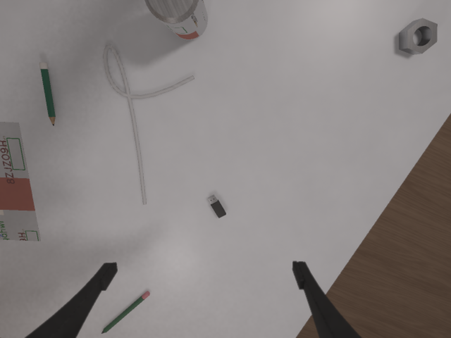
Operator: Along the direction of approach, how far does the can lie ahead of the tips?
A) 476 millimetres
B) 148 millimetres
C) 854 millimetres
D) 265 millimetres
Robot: B
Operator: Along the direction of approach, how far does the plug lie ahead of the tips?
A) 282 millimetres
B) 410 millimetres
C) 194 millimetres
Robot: A
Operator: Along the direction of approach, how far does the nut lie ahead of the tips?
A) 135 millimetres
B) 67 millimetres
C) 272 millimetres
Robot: C
